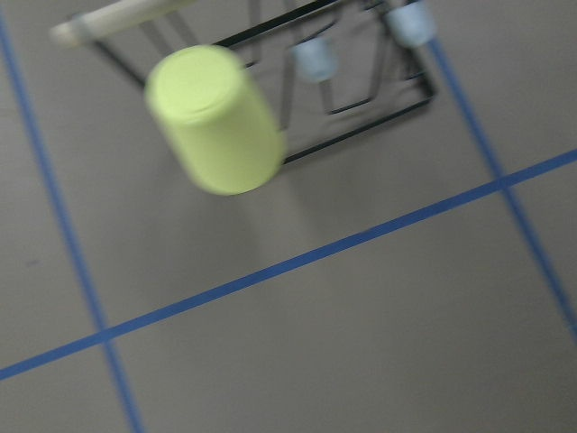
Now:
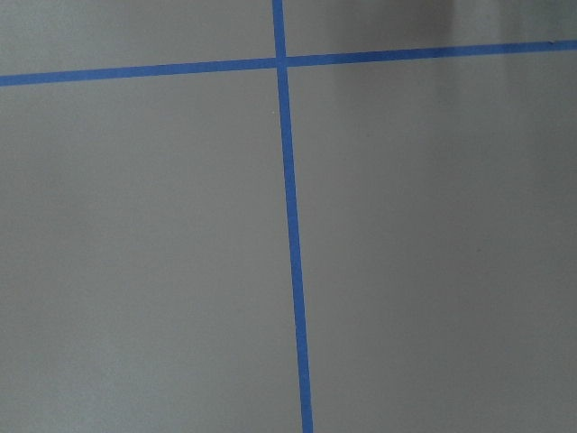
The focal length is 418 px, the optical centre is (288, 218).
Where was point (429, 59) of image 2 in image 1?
[243, 287]
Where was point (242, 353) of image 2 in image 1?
out of view
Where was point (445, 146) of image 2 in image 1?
[284, 374]
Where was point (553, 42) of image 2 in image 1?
[364, 231]
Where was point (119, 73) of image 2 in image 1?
out of view
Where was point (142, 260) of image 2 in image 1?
out of view
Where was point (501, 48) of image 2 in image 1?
[313, 254]
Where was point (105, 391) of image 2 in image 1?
out of view
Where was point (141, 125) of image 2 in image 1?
out of view
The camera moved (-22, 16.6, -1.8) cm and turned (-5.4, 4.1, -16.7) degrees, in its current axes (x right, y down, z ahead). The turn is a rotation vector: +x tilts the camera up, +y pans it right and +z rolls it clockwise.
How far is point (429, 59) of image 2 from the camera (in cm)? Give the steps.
In image 1: (243, 287)
Lens distortion: small
Without the rotation = (243, 287) rotated by (5.4, -4.1, 16.7) degrees = (201, 228)
Shift in x = 201 - 429 = -228 px
Pixels from centre = 201 - 288 = -87 px
Depth = (focal length · move right - pixels from centre · move ahead) / shift = (418 · (-22) - (-87) · (-1.8)) / (-228) = (-9196 - 156.6) / (-228) = -9352.6 / (-228) = 41.0 cm
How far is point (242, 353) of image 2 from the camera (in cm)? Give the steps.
In image 1: out of view, so can't triangulate
Depth by eye ≈ 40.3 cm
